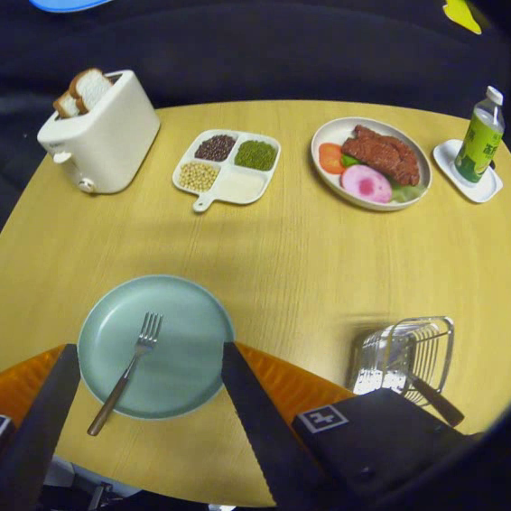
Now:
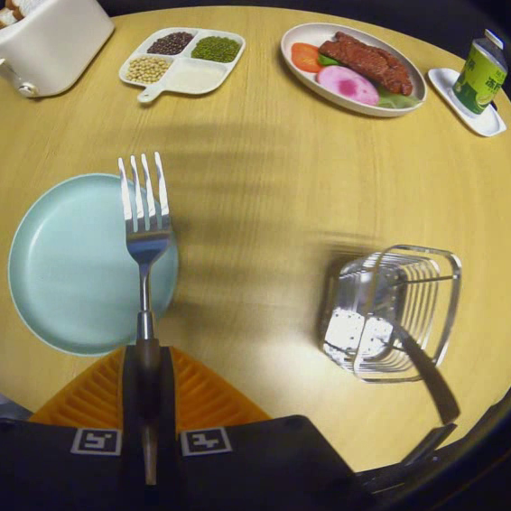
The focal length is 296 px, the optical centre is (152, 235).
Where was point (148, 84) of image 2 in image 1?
[200, 192]
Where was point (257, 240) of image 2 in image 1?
[297, 327]
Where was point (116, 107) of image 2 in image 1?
[171, 213]
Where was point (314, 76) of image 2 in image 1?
[339, 178]
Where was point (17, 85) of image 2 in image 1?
[77, 179]
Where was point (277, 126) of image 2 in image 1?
[310, 230]
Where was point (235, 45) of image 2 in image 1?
[272, 150]
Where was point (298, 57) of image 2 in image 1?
[325, 160]
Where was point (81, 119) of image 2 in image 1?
[139, 219]
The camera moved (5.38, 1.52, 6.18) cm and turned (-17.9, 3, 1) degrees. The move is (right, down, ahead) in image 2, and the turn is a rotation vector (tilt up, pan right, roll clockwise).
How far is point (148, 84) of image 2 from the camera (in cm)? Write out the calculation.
Match in image 1: (200, 192)
Lens distortion: too large to triangulate
Depth by eye ≈ 34.5 cm
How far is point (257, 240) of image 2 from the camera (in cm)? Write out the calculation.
Match in image 1: (297, 327)
Lens distortion: too large to triangulate
Depth by eye ≈ 26.8 cm
